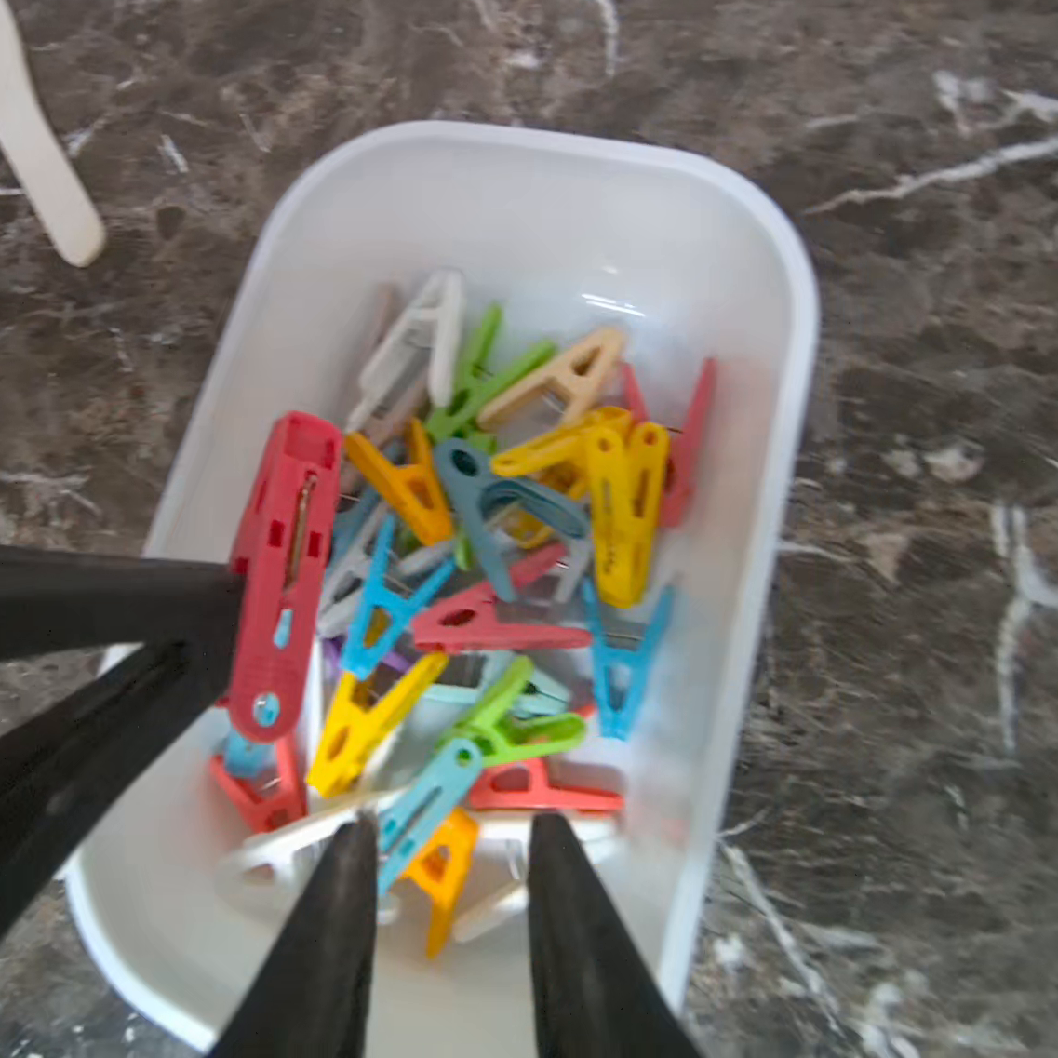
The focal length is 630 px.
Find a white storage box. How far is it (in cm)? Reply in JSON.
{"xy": [585, 230], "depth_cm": 20.9}
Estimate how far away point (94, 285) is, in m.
0.297
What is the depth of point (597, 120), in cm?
26.2
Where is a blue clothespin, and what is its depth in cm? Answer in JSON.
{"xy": [616, 660], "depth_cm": 20.0}
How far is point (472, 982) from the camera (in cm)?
19.6
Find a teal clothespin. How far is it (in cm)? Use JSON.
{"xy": [474, 486], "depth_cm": 20.0}
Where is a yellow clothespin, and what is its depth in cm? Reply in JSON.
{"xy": [362, 718], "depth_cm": 19.8}
